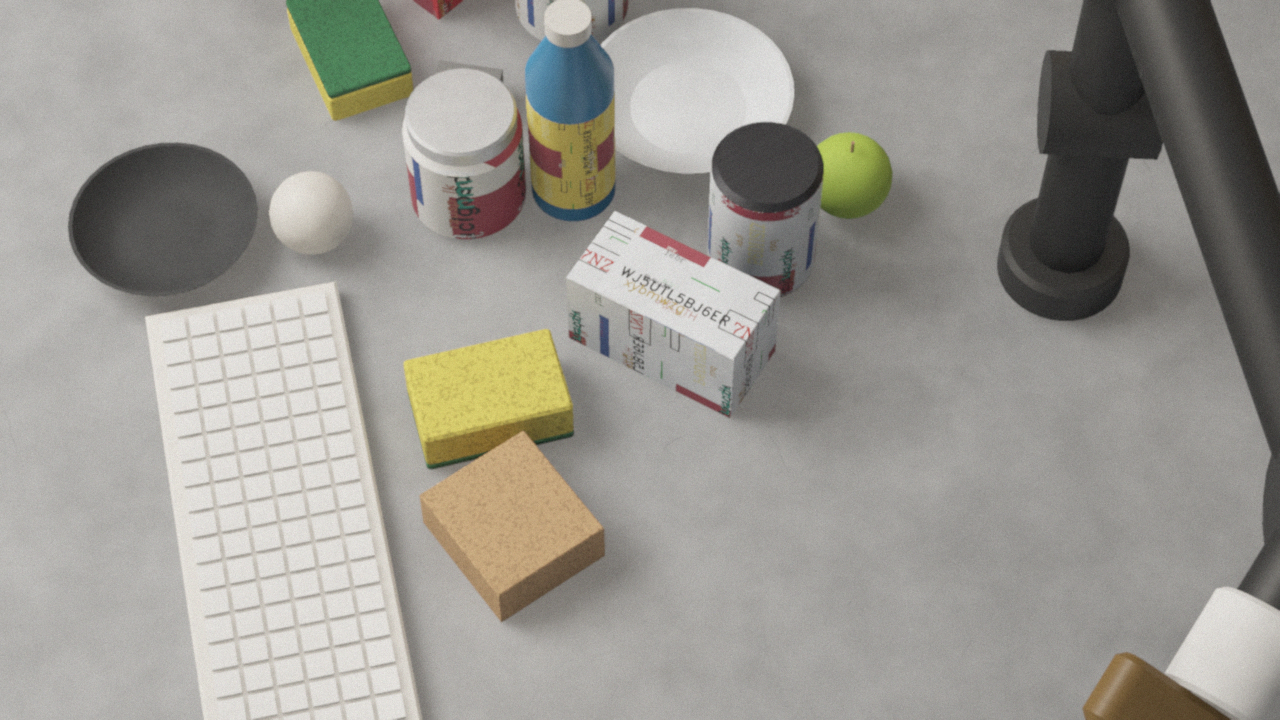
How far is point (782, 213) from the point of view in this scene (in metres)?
1.623

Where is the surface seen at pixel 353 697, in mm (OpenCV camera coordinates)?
(-175, 206, 1533)

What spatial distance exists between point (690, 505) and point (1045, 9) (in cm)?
49.6

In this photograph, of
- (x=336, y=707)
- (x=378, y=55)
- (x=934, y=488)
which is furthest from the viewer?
(x=378, y=55)

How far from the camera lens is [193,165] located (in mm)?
1751

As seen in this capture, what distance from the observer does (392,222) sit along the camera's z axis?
5.726 feet

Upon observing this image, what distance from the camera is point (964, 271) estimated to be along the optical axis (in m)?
1.724

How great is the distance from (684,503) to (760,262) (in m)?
0.172

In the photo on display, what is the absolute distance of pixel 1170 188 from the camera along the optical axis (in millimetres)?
1762

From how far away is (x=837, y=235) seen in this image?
1.740 meters

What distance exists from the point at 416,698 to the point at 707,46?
55.0cm

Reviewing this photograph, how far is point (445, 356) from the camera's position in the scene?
1640mm

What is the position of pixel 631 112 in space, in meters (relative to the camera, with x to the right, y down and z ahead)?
(-0.006, -0.177, 1.792)

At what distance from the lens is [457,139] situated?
1661 millimetres

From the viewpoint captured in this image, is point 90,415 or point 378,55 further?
point 378,55

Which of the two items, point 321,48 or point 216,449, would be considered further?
point 321,48

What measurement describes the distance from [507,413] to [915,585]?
0.930 ft
